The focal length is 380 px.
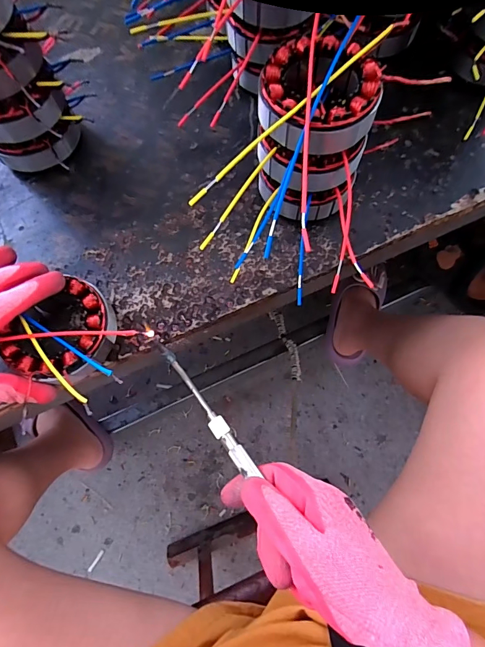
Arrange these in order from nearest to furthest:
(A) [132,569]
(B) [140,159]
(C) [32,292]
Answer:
(C) [32,292] → (B) [140,159] → (A) [132,569]

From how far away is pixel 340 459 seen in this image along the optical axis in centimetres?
82.2

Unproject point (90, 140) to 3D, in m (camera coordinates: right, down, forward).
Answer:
(-0.159, -0.191, 0.391)

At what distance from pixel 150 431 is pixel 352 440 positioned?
1.484 ft

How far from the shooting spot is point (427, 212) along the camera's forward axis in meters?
0.363

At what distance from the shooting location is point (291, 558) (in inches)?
8.45

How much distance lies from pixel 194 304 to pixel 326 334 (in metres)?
0.453

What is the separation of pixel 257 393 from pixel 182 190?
0.582 metres

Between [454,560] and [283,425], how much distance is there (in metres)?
0.552

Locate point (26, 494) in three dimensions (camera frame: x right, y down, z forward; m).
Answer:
(-0.243, 0.193, 0.423)

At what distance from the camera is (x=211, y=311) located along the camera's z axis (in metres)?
0.334

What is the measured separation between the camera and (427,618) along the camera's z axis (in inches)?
8.05

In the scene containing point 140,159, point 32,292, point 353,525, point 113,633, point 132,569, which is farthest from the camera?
point 132,569

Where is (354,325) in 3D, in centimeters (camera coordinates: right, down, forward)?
(19.0, 0.4, 63.9)

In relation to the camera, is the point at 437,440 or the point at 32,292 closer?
the point at 32,292

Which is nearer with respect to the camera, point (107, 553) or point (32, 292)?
point (32, 292)

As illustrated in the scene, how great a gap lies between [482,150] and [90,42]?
17.76 inches

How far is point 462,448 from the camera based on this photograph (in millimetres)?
309

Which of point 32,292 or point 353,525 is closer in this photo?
point 353,525

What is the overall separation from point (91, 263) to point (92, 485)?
25.45 inches

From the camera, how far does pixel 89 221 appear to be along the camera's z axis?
1.194ft

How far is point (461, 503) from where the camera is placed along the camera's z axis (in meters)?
0.302

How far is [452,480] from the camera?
311 mm
